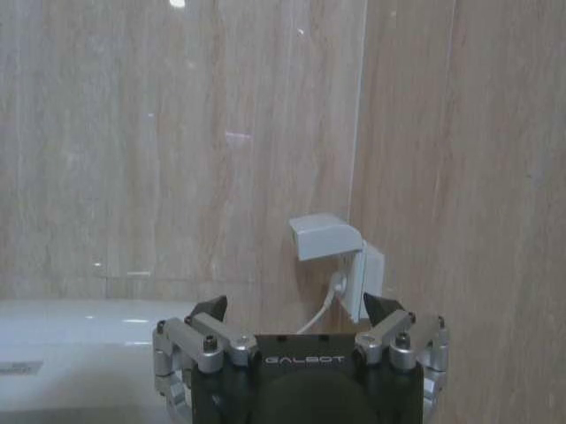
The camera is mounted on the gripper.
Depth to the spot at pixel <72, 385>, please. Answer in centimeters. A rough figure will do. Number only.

28

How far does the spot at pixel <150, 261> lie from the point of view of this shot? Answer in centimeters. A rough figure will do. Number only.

53

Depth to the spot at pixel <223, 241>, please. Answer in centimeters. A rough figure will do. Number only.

55

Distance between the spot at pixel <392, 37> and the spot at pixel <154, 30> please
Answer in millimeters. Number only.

415

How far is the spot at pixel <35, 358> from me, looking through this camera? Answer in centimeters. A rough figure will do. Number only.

30

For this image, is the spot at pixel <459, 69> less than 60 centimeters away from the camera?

Yes

